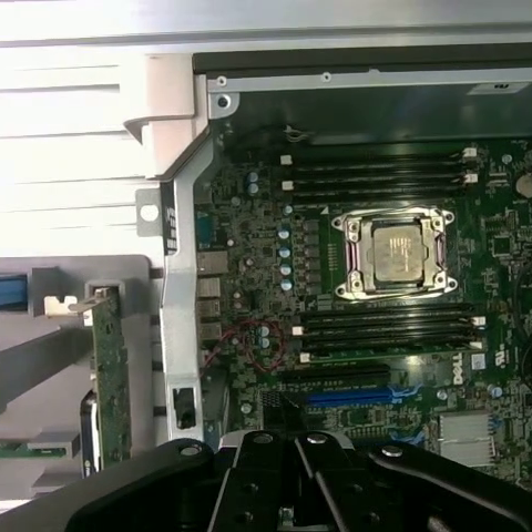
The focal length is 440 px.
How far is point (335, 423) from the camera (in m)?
0.364
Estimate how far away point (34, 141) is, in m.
0.371
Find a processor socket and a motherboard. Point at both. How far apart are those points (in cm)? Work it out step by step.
Processor socket: at (394, 244), depth ≈ 35.3 cm
Motherboard: at (359, 266), depth ≈ 35.5 cm
Gap across the image ≈ 3.3 cm
Depth gap = 35.5 - 35.3 = 0.2 cm
Distance = sqrt(gap across the image^2 + depth gap^2) = sqrt(3.3^2 + 0.2^2) = 3.3 cm
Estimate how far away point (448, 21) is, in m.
0.372
